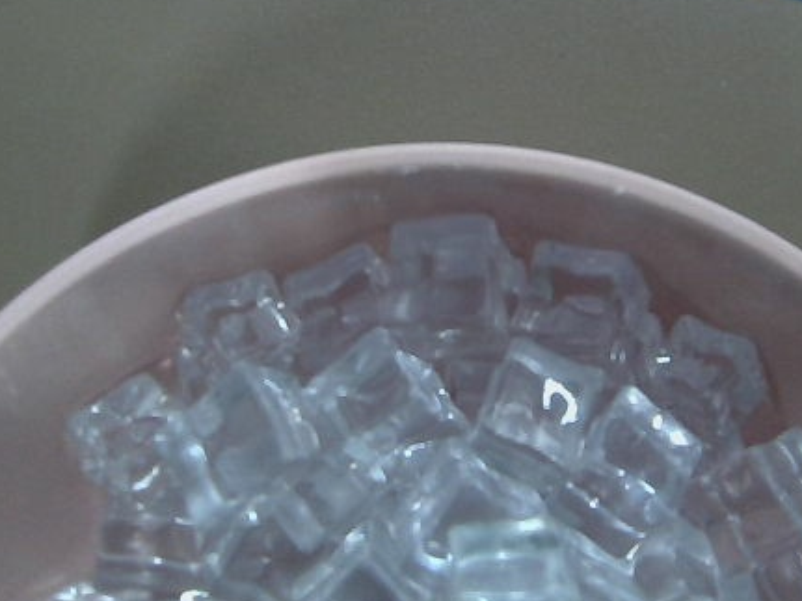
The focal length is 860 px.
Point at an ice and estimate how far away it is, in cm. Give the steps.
Position in the image: (235, 320)
Edge pixels: (181, 346), (290, 312)
Apparent size = √((290 - 181)² + (346 - 312)²) = 114 px
Real size ≈ 2.3 cm
Depth = focal length × real size / apparent size = 860 × 2.3 / 114 = 17.4 cm
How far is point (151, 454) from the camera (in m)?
0.17
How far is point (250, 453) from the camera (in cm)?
17.1
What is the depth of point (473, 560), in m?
0.15
